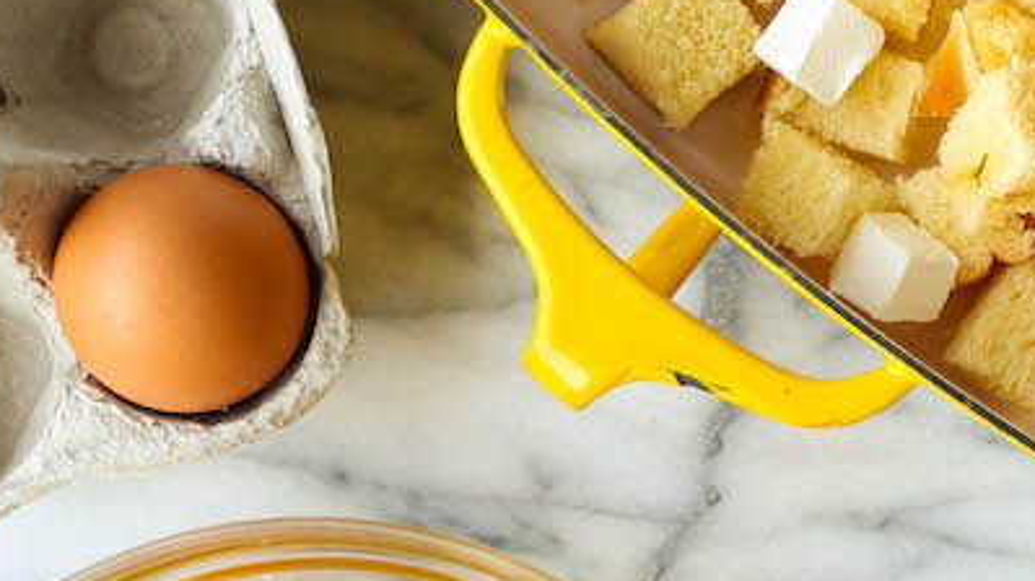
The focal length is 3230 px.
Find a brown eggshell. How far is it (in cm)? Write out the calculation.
Position in the image: (182, 286)
Opposite edges: (66, 229), (297, 348)
Size in pixels = √((297 - 66)² + (348 - 229)²) = 260 px
Real size ≈ 4.4 cm
Distance from the camera = focal length · real size / size in pixels = 3230 · 4.4 / 260 = 54.7 cm
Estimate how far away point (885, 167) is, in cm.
59.8
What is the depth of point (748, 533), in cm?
62.0
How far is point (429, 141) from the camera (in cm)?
61.5
